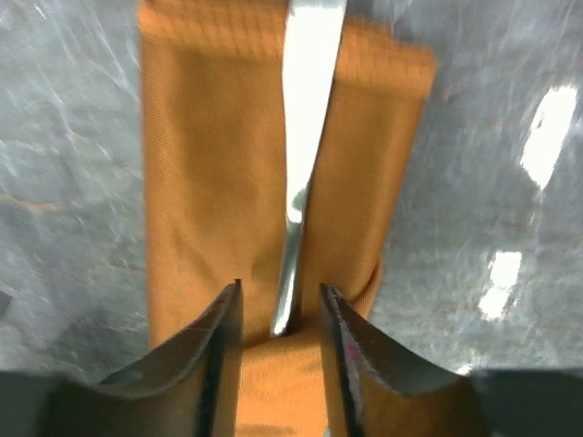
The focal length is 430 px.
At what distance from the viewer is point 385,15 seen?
12.0 cm

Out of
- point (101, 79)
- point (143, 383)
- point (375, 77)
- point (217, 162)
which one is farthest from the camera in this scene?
point (101, 79)

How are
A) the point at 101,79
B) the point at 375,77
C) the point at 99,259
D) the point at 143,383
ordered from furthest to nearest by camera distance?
the point at 99,259 → the point at 101,79 → the point at 375,77 → the point at 143,383

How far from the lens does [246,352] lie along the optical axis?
16.2cm

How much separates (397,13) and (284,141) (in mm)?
47

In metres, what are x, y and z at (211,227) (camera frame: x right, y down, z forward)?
(-0.028, 0.003, 0.147)

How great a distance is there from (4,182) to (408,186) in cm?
18.4

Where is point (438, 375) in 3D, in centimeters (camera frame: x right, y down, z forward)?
(2.5, 2.7, 7.2)

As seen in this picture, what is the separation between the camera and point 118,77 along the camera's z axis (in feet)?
0.514

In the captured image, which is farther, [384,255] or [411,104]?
[384,255]

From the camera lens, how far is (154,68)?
0.398ft

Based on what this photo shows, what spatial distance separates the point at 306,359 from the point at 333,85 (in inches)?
3.75

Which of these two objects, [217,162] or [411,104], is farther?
[217,162]

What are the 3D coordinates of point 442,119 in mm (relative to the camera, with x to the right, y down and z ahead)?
(44, -29, 126)

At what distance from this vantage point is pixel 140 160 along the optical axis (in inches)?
6.61

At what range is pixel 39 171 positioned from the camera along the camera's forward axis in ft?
0.618

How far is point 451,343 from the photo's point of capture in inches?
6.05

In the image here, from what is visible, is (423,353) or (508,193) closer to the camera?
(508,193)

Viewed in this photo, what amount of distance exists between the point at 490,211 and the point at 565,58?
45 mm

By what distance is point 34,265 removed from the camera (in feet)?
0.711

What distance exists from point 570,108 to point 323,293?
8.6 cm

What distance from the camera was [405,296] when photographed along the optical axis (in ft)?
0.500

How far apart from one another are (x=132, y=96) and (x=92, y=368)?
163mm
